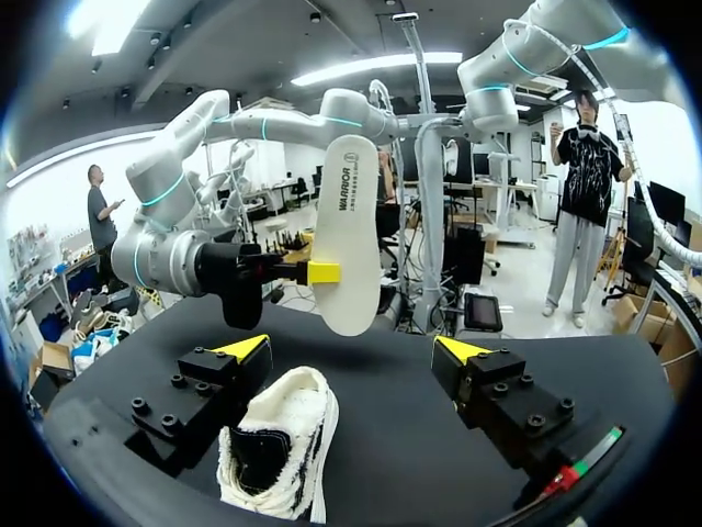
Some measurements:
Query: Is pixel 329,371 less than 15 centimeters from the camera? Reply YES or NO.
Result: NO
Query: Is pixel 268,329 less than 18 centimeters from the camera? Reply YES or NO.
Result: NO
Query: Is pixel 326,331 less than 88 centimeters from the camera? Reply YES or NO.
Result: YES
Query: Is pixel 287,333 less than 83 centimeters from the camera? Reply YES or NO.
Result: YES
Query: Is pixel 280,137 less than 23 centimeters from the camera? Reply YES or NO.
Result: NO
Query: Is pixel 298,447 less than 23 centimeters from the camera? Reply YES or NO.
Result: YES
